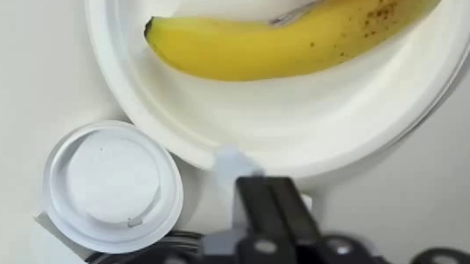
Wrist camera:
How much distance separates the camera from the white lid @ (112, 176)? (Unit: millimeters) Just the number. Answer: 431
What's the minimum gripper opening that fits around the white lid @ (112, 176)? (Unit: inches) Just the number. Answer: 3.7
